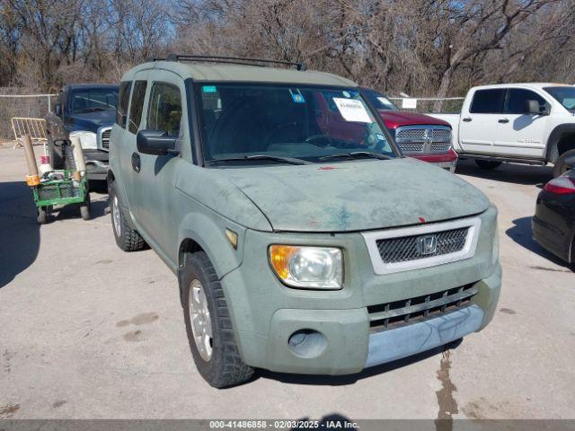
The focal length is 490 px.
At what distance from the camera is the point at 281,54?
22203 mm

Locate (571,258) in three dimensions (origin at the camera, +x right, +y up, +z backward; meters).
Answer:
(2.98, -0.45, -5.18)

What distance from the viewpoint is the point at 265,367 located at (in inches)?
108

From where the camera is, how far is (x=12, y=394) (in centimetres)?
318

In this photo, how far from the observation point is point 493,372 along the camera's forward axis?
3.45 metres

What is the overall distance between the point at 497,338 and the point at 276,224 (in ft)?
7.65

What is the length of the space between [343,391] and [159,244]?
79.8 inches

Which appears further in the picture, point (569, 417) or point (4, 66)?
point (4, 66)

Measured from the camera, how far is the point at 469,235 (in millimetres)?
3066

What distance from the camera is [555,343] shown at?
12.6ft

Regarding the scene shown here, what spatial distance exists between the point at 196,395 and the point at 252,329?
2.71 ft

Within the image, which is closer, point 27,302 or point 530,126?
point 27,302

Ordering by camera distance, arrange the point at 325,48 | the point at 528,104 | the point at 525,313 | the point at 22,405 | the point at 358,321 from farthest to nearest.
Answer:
the point at 325,48 > the point at 528,104 > the point at 525,313 > the point at 22,405 > the point at 358,321

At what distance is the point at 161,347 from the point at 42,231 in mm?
4132

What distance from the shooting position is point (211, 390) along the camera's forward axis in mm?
3213

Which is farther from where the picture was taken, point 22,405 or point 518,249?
point 518,249

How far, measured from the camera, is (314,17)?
21016mm

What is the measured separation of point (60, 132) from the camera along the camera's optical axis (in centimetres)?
885

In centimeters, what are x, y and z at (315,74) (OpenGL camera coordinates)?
(26, 128, -450)

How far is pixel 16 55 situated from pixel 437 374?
35.3 m

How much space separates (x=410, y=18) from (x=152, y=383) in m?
19.8

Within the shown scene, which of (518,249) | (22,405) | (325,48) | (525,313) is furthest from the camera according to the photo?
(325,48)

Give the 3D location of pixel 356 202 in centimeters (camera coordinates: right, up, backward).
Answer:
(40, 8, -285)
